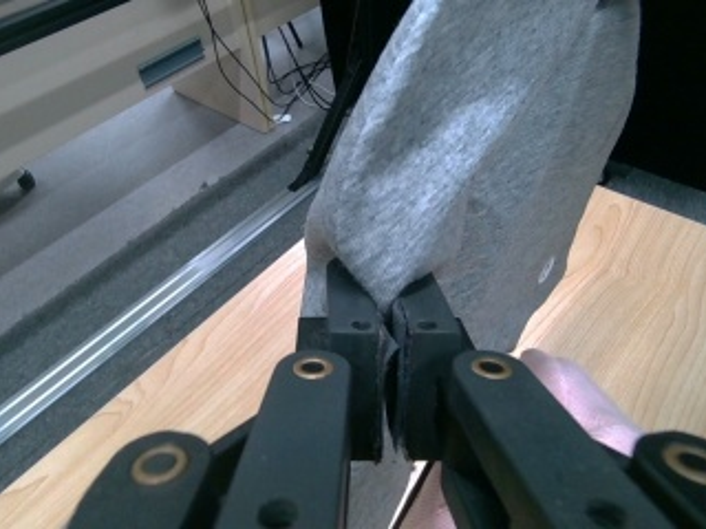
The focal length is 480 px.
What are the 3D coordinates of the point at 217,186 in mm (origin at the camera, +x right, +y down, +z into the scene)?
(-434, -250, 1496)

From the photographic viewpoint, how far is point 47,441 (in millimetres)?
997

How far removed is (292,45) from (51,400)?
5.577ft

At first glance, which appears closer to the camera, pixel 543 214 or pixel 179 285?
pixel 543 214

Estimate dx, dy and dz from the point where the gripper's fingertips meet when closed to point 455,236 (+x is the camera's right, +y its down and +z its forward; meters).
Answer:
(0.022, -0.013, 0.009)

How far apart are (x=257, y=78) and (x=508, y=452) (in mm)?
1663

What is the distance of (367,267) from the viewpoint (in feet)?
0.33

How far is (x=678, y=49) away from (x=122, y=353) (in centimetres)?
146.2

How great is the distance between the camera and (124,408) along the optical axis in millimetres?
402

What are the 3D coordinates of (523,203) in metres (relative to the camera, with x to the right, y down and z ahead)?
(0.056, -0.020, 0.162)

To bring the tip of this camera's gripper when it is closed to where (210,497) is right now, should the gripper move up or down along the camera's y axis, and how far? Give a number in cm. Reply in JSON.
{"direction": "down", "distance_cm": 2.2}

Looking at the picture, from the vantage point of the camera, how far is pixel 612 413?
0.623ft

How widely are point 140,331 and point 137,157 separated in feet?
2.45

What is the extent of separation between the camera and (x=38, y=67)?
1.04 meters

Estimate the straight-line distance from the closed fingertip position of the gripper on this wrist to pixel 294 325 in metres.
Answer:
0.34

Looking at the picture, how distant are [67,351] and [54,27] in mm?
749

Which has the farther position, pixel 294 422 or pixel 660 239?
pixel 660 239

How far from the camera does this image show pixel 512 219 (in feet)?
0.54

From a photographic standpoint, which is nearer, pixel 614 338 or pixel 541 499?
pixel 541 499

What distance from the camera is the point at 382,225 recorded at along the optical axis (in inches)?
3.95

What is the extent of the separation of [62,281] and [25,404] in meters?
0.37

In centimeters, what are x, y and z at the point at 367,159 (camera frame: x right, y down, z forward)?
(0.3, -2.1, 9.7)

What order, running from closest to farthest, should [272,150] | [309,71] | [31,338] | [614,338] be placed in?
1. [614,338]
2. [31,338]
3. [272,150]
4. [309,71]

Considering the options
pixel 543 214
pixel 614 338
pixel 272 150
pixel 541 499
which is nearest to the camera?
pixel 541 499

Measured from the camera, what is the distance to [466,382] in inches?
2.78

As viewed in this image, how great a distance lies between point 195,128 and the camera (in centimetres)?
172.1

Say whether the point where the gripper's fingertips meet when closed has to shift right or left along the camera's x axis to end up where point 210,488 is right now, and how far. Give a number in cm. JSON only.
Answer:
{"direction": "left", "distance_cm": 2.1}
